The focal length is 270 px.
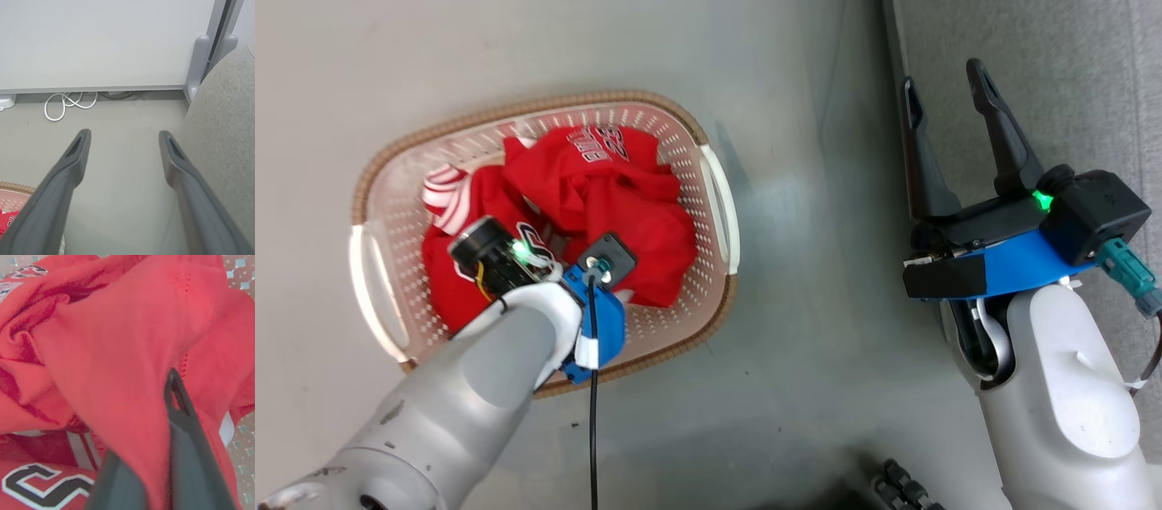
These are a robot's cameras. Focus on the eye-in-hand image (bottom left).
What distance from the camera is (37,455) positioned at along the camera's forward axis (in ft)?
0.578

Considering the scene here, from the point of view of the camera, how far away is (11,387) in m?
0.150

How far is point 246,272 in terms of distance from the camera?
0.140 m

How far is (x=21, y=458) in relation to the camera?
174mm

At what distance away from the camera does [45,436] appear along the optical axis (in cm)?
17.6

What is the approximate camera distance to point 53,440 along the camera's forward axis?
0.579ft

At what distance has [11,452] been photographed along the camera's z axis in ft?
0.572

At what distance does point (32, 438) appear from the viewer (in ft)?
0.581

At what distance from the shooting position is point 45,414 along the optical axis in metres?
0.155
